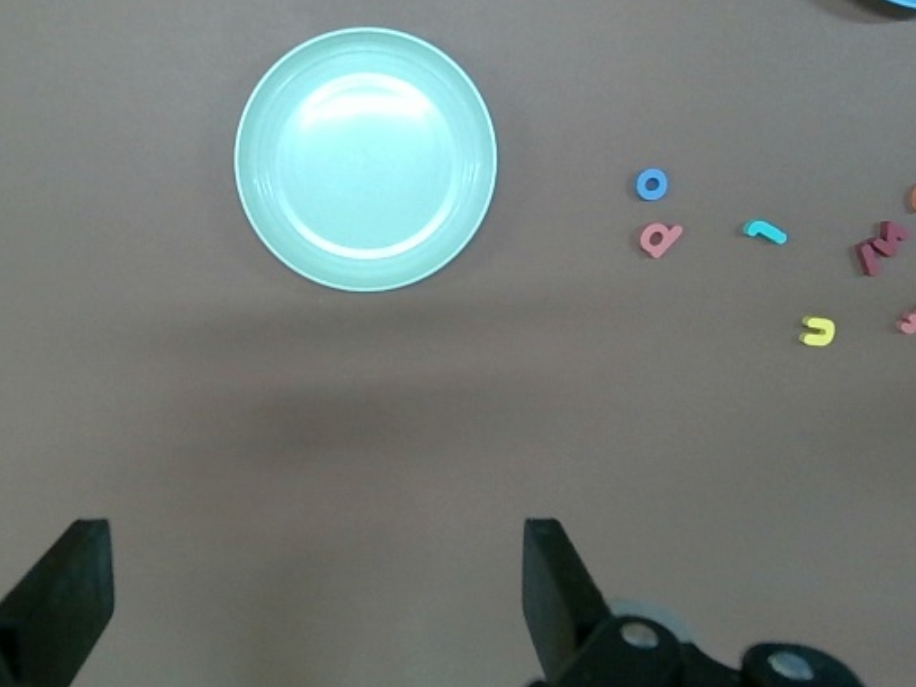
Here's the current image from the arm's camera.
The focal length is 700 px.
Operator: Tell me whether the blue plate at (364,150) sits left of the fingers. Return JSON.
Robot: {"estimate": false}
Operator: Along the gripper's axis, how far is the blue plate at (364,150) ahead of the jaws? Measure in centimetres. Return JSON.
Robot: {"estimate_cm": 39.3}
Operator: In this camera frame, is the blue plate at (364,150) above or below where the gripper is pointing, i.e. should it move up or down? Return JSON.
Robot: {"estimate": "up"}
